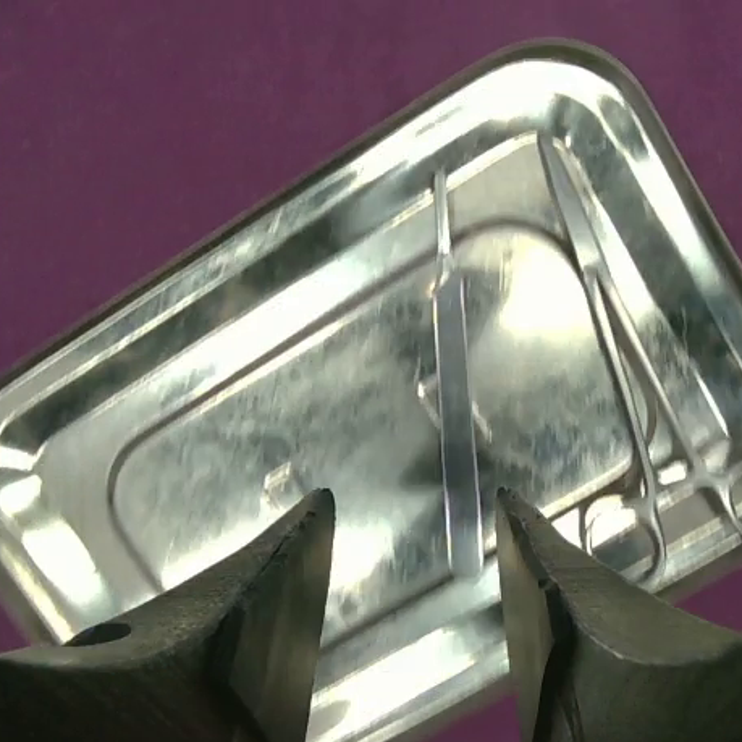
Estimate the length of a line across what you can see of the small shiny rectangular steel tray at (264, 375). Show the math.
Actual span ≈ 15.6 cm
Edges: (239, 220), (502, 634)
Apparent span = √((502 − 239)² + (634 − 220)²) = 490 px
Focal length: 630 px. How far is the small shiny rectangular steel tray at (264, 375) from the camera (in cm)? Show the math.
Depth = focal length × actual span / apparent span = 630 × 15.6 / 490 = 20.1 cm
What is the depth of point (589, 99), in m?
0.183
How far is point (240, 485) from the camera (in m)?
0.203
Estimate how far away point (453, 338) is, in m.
0.195
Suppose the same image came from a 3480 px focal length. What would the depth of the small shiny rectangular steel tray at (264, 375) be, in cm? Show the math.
Depth = focal length × actual span / apparent span = 3480 × 15.6 / 490 = 110.8 cm
